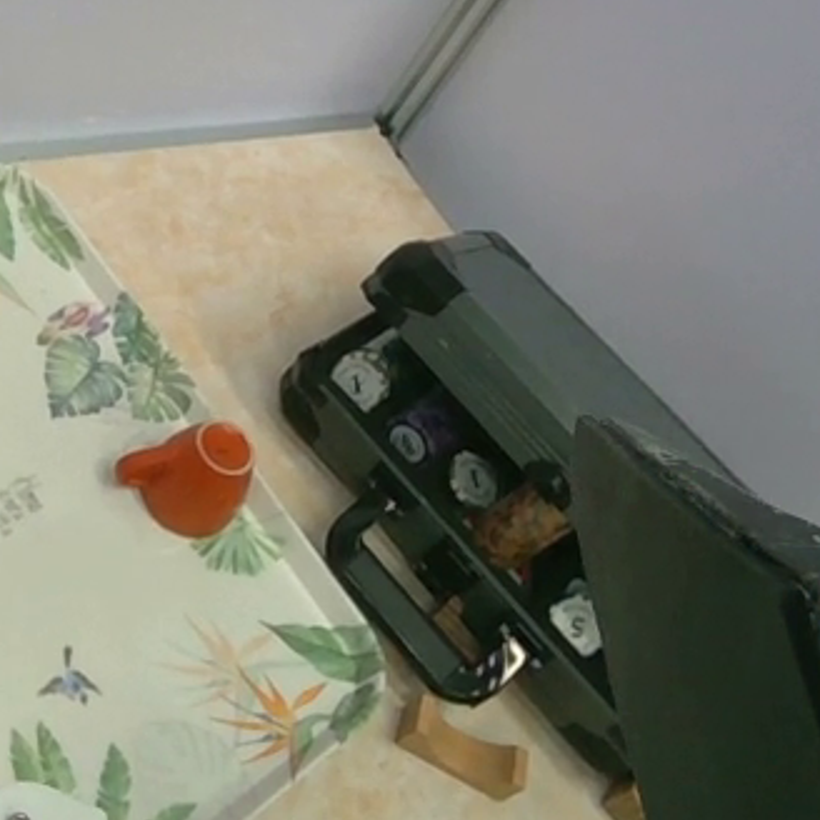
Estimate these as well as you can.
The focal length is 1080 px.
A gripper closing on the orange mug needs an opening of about 7 cm.
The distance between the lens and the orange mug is 63 cm.
